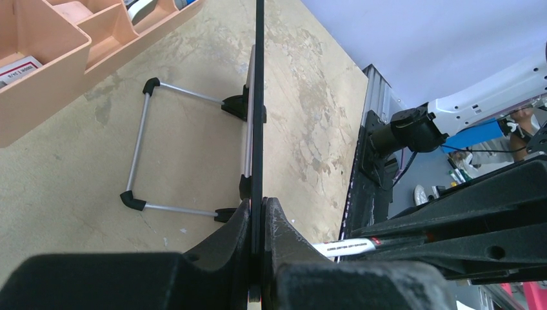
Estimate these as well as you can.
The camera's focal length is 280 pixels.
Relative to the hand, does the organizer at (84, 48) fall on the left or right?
left
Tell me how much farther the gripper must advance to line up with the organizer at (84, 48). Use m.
0.13
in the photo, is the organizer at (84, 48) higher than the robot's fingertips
yes
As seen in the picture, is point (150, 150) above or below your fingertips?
above
